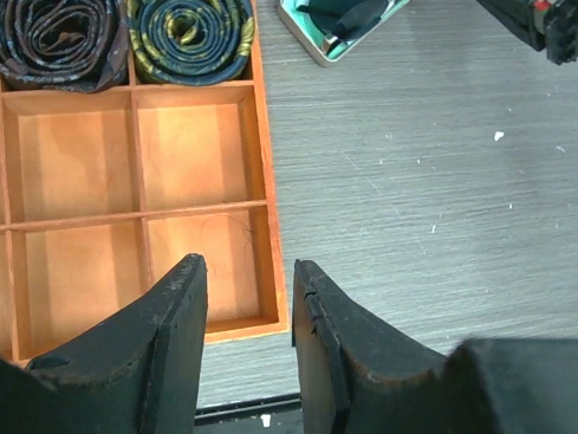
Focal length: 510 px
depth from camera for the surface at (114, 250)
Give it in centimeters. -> 36.2 centimeters
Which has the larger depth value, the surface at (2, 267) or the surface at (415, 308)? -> the surface at (415, 308)
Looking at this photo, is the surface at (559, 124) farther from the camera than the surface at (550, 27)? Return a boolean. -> true
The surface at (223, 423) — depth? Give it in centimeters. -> 37.9 centimeters
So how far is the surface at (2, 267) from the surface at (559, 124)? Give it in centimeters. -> 47.8 centimeters
